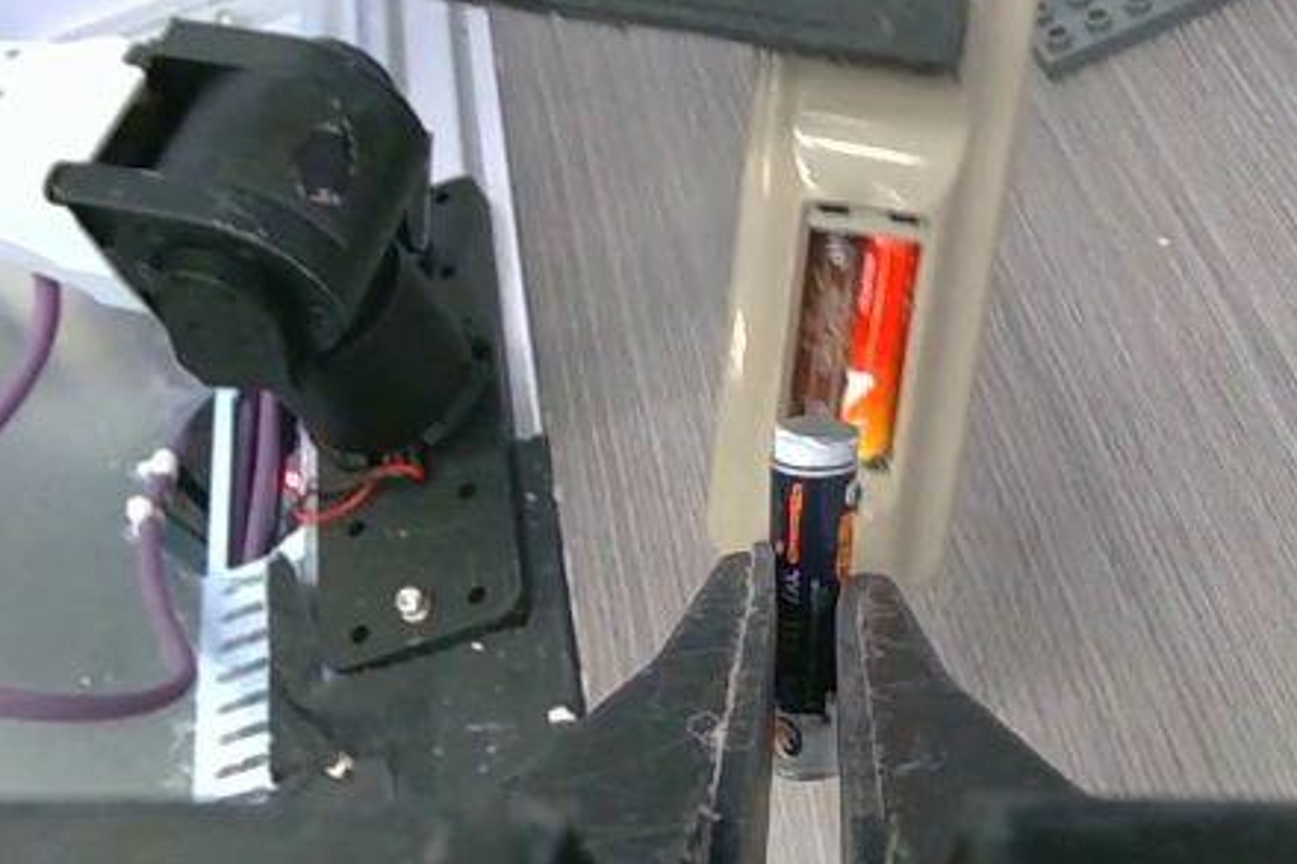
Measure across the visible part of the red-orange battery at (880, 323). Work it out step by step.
Actual size: about 4.2 cm
Endpoints: (862, 458), (892, 239)
Size in the image = sqrt((892 - 862)^2 + (458 - 239)^2) = 221 px
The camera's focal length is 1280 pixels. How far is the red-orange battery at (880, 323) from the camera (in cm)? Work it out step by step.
Depth = focal length * actual size / size in the image = 1280 * 4.2 / 221 = 24.3 cm
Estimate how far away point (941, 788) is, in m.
0.083
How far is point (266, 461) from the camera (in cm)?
46.2
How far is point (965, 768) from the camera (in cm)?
8.6
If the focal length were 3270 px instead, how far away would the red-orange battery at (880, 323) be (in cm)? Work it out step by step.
Depth = focal length * actual size / size in the image = 3270 * 4.2 / 221 = 62.1 cm
